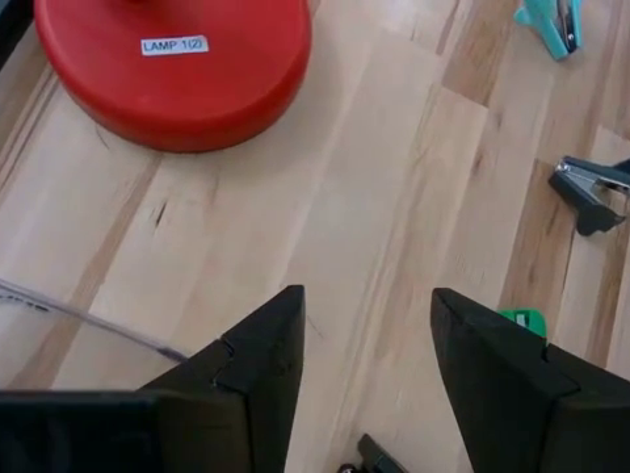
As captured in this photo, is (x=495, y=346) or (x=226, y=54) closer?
(x=495, y=346)

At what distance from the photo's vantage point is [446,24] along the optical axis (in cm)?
30.0

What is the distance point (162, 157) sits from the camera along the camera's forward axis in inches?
9.62

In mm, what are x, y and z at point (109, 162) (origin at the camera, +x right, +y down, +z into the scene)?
(-113, -41, 238)

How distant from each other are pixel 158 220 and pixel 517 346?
0.21 m

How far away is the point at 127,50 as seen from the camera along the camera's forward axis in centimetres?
22.4

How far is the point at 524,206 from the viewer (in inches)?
11.22

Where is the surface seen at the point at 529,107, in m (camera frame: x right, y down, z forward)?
(0.155, -0.094, 0.301)

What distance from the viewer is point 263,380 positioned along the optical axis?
0.211ft

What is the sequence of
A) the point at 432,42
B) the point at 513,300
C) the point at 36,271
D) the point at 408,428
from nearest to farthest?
the point at 36,271, the point at 408,428, the point at 513,300, the point at 432,42

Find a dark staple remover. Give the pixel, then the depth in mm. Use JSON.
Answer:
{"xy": [596, 184], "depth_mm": 283}

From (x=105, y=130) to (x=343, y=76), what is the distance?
14.7 cm

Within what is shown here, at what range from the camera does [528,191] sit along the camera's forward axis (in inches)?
11.34

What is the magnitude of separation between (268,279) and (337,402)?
80 mm

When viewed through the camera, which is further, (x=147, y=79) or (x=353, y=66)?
(x=353, y=66)

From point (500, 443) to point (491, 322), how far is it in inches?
0.86

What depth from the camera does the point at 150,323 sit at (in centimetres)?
22.7

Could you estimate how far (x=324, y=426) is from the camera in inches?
9.24
